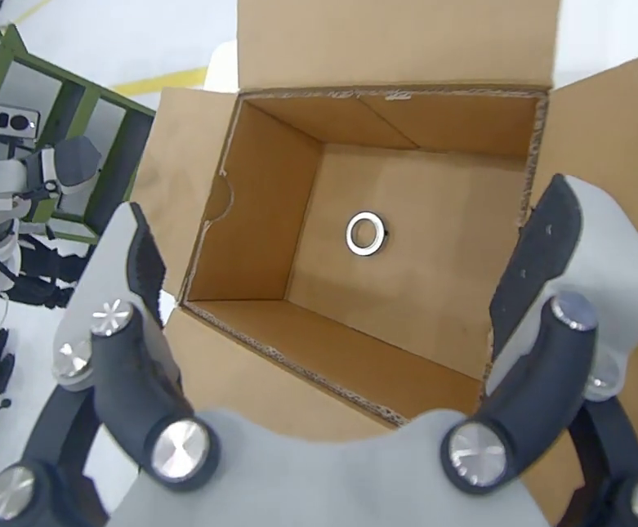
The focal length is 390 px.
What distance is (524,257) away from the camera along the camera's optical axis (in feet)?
0.302

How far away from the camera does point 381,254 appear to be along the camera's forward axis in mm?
457

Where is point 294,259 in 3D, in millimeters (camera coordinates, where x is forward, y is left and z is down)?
(533, 39, -5)

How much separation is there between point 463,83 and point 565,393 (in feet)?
0.779

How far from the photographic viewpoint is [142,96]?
2099 millimetres

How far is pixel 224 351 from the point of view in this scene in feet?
1.202

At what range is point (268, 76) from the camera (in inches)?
14.31

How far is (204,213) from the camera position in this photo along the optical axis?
1.365 ft

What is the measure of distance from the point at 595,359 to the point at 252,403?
0.295m

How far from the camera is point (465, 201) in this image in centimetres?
40.1

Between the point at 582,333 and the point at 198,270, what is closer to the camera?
the point at 582,333

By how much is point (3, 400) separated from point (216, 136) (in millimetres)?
2910

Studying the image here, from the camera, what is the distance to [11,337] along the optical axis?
2.688 m

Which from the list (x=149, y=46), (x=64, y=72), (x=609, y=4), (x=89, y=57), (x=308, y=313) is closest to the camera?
(x=609, y=4)

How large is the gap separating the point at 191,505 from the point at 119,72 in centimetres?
286.2

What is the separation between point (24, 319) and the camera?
2608 mm

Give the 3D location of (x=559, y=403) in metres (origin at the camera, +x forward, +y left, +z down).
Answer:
(0.066, -0.039, 0.023)

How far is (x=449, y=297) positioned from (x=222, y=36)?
182.5cm

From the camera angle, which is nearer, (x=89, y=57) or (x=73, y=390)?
(x=73, y=390)

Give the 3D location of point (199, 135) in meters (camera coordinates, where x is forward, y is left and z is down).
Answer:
(0.423, 0.138, -0.140)

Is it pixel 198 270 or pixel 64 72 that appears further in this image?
pixel 64 72

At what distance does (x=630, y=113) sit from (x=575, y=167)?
0.039 metres

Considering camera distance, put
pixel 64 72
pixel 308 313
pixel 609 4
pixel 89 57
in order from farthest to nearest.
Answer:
pixel 89 57 > pixel 64 72 > pixel 308 313 > pixel 609 4
